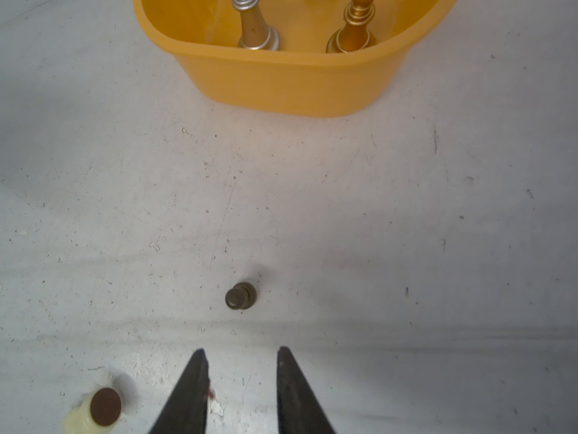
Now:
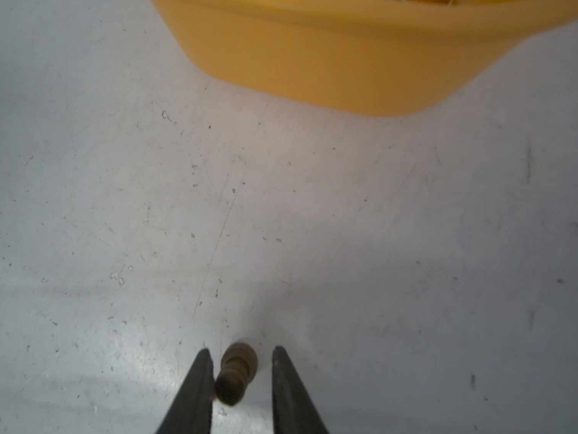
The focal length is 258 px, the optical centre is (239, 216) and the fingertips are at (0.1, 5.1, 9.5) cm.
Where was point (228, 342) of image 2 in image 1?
[235, 282]
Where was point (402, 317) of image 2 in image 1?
[356, 252]
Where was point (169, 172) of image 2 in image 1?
[188, 169]
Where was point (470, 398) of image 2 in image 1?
[405, 303]
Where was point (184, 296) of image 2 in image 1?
[202, 254]
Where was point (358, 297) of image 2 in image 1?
[324, 242]
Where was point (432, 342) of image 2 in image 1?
[377, 268]
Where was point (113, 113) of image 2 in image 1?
[147, 132]
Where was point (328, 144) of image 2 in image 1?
[298, 140]
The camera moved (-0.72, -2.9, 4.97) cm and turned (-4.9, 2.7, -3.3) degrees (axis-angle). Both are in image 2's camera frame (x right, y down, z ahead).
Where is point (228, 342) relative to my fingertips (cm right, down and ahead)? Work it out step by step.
Match in image 1: (235, 282)
Lens distortion: small
Without the rotation = (235, 282) rotated by (4.9, -2.7, 3.3) degrees = (220, 258)
Shift in y = 258 - 342 = -84 px
Pixels from centre = 258 - 216 = 42 px
Depth = (focal length · move down - pixels from centre · move ahead) / shift = (258 · (-2.9) - 42 · 4.97) / (-84) = (-748.2 - 208.74) / (-84) = -956.94 / (-84) = 11.4 cm
Right of the camera ≈ -0.5 cm
Down from the camera ≈ 5.2 cm
From the fingertips = (right, down, depth) - fingertips = (-0.5, 5.2, 11.4) - (0.1, 5.1, 9.5) = (-0.6, 0.1, 1.9) cm
Would closing now pinch that exact spot? no
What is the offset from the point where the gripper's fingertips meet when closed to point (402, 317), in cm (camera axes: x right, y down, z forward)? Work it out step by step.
Match in image 1: (356, 252)
Lens distortion: small
Without the rotation = (356, 252) rotated by (4.9, -2.7, 3.3) degrees = (339, 235)
Shift in y = 235 - 317 = -82 px
Pixels from centre = 235 - 216 = 19 px
Depth = (focal length · move down - pixels from centre · move ahead) / shift = (258 · (-2.9) - 19 · 4.97) / (-82) = (-748.2 - 94.43) / (-82) = -842.63 / (-82) = 10.3 cm
Right of the camera ≈ 6.5 cm
Down from the camera ≈ 3.8 cm
From the fingertips = (right, down, depth) - fingertips = (6.5, 3.8, 10.3) - (0.1, 5.1, 9.5) = (6.4, -1.3, 0.8) cm
Would closing now pinch that exact spot? no
